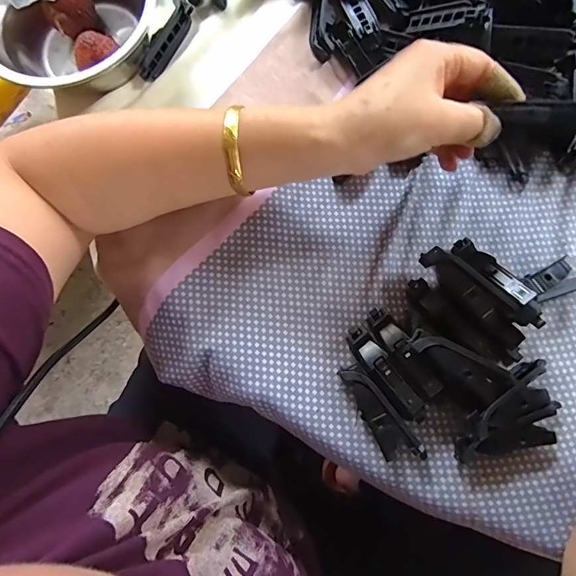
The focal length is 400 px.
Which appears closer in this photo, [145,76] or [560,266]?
[560,266]

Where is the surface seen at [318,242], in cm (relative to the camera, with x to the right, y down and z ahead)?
(2.3, -3.4, 29.1)

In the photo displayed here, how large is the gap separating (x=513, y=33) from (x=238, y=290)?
0.264m

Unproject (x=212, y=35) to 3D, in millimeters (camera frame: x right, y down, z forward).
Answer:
(-62, -210, 328)

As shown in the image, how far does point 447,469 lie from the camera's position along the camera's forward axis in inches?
10.24

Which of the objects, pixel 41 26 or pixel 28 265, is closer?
pixel 28 265

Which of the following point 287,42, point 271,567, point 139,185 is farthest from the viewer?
point 287,42

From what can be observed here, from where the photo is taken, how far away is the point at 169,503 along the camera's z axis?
0.272m

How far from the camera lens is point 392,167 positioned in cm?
29.7

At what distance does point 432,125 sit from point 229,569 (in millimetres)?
304

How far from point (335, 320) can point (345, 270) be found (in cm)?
3.7

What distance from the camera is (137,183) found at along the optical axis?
25.3cm

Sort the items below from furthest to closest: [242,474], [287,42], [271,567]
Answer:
1. [242,474]
2. [287,42]
3. [271,567]

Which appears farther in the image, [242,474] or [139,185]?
[242,474]

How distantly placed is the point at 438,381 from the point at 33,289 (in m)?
0.244

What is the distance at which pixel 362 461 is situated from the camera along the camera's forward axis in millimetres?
266

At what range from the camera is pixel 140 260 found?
0.985 feet

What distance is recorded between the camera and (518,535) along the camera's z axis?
0.823 feet

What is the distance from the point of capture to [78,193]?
253mm

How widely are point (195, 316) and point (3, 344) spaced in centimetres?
11.0

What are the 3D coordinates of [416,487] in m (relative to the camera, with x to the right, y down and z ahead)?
(0.085, 0.130, 0.260)

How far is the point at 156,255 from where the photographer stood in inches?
11.63

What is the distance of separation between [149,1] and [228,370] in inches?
10.67
